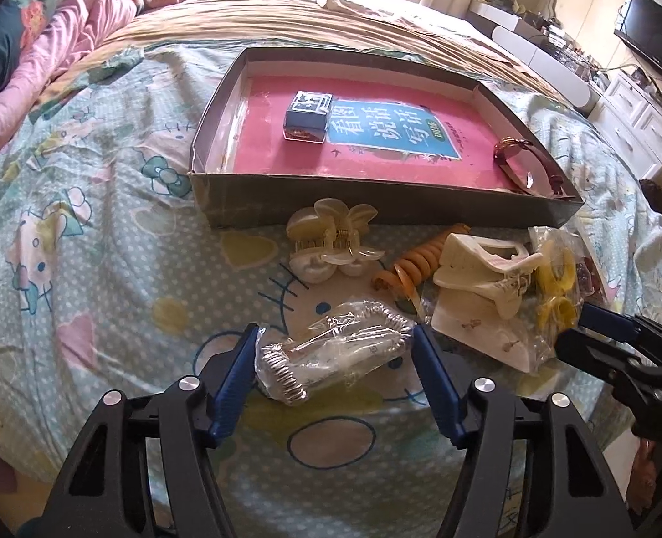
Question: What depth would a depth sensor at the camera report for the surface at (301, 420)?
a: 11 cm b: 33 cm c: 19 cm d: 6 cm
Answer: a

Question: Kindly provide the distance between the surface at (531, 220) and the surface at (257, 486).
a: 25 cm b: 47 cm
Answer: a

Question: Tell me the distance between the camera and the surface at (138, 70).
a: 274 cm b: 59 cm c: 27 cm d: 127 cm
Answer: c

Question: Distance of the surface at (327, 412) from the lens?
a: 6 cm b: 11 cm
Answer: b

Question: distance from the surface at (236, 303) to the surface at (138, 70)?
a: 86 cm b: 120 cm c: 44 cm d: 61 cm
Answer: c

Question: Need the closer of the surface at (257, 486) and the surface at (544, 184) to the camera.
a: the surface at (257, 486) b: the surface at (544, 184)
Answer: a

